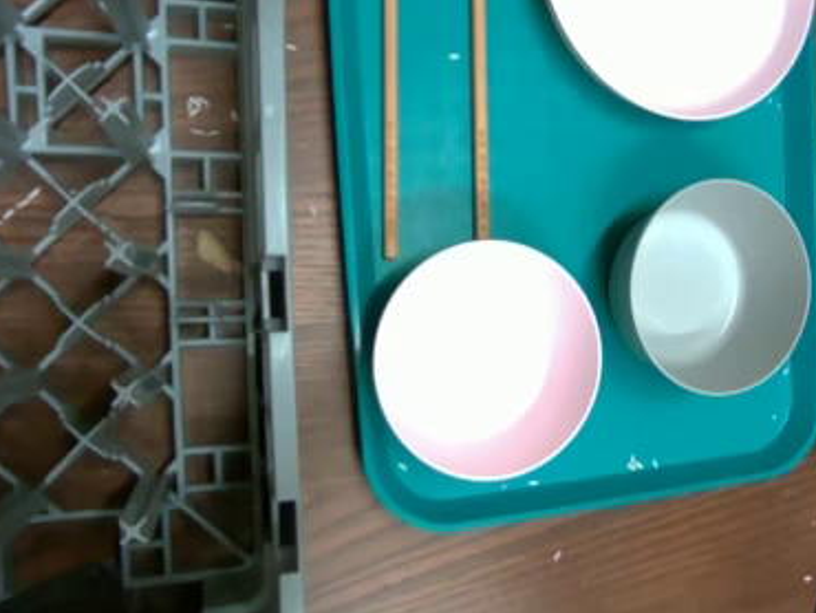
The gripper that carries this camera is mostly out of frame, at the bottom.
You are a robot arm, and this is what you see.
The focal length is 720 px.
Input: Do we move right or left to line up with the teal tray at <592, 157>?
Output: right
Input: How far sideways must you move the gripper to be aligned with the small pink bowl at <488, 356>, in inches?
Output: 0.3 inches to the right
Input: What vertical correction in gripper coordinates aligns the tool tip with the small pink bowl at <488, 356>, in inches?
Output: 4.1 inches down
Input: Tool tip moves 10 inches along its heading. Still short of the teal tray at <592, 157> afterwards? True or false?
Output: true
